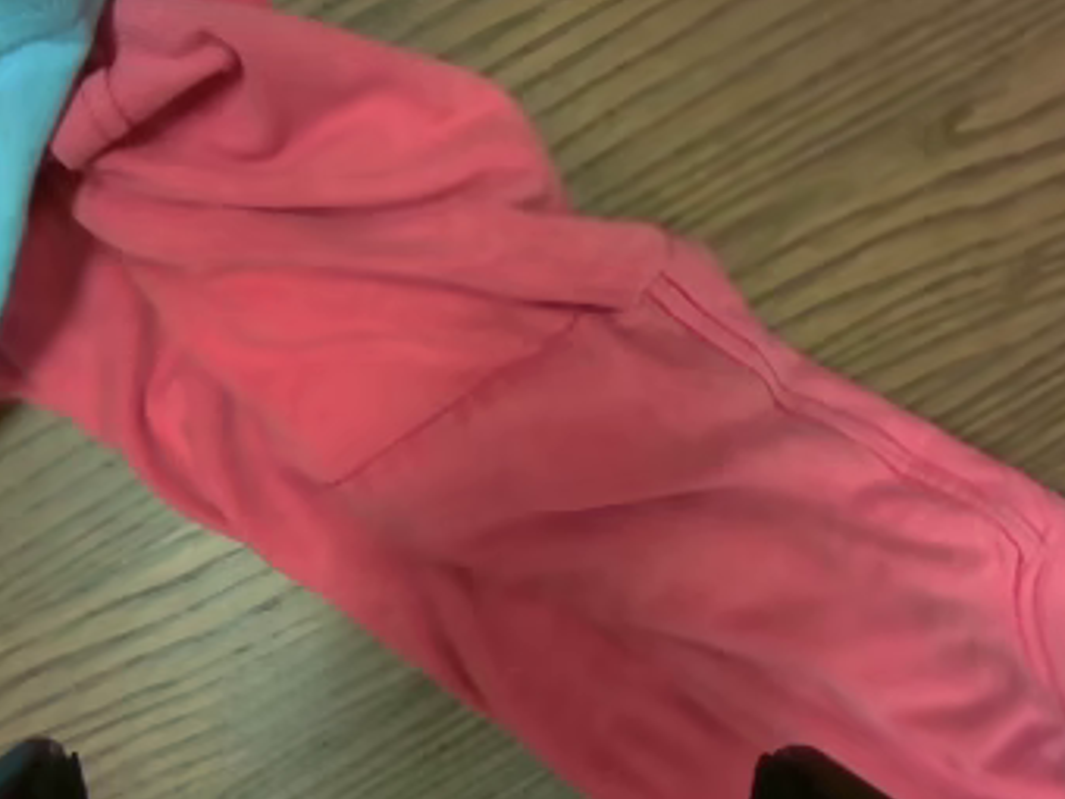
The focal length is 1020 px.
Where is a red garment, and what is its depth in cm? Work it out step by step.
Pixel: (446, 383)
Endpoints: (538, 753), (803, 358)
Apparent span = √((803 - 538)² + (753 - 358)²) = 476 px
True span ≈ 14.0 cm
Distance = focal length × true span / apparent span = 1020 × 14.0 / 476 = 30.0 cm
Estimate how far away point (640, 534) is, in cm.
29.8
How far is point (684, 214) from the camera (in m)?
0.30
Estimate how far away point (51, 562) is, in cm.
30.0
